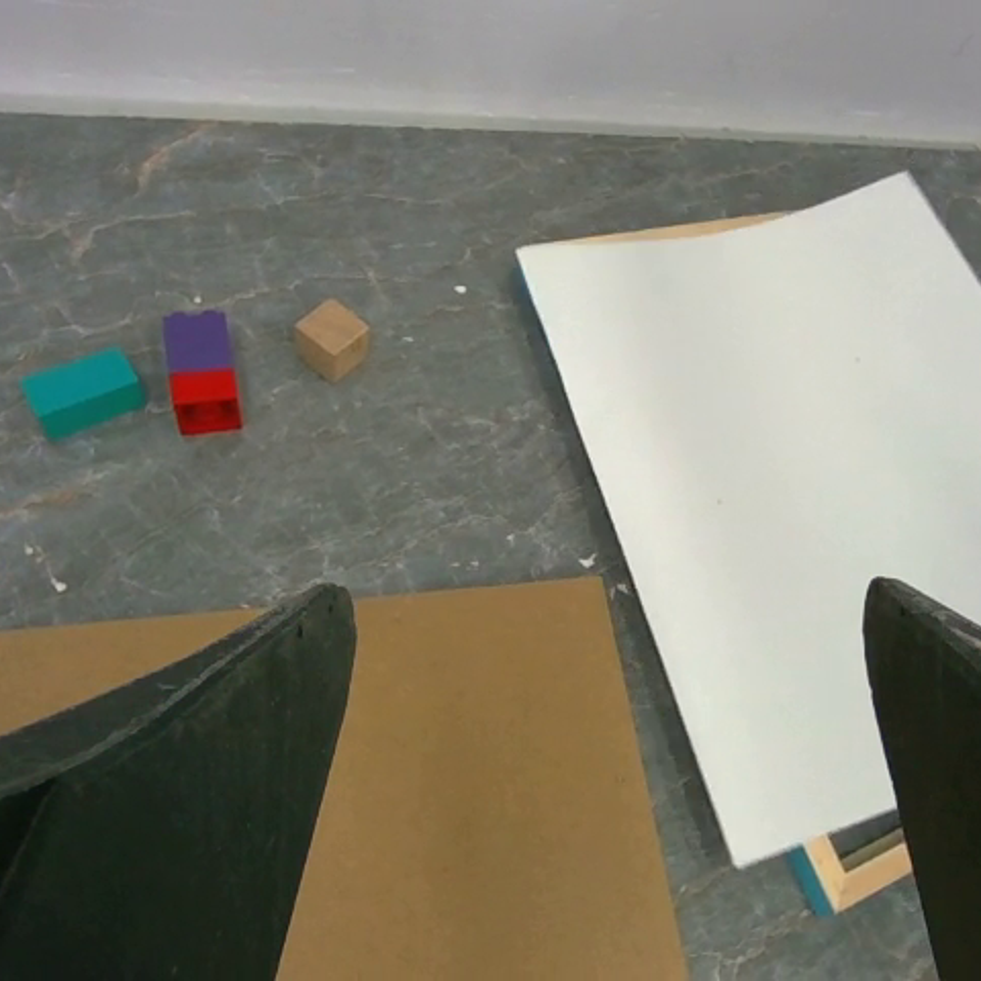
Going 60 centimetres along the direction the fingers point: short of the purple-and-red block at pixel (x=197, y=332) still? Answer yes or no.
Answer: no
Under 70 centimetres from my fingertips to the teal block at pixel (x=88, y=389)? Answer yes or no.
Answer: yes
how far forward along the tool axis is the small wooden cube at pixel (x=330, y=332) relative to the finger tips
Round it. Say it as you would aloud.
Answer: thirty-one centimetres
